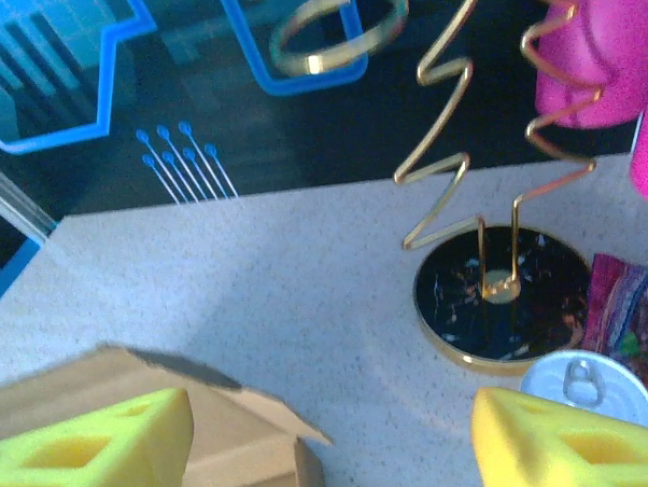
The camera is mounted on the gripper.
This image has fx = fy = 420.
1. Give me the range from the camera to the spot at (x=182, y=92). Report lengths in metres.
0.519 metres, roughly.
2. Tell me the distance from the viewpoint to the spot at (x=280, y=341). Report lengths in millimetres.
438 millimetres or so.
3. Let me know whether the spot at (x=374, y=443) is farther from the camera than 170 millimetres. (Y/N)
Y
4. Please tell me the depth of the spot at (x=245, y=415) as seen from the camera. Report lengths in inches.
That's 10.1 inches.
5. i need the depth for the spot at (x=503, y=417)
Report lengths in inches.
Roughly 3.0 inches.
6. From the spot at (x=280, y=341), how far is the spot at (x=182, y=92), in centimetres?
approx 32.5 centimetres
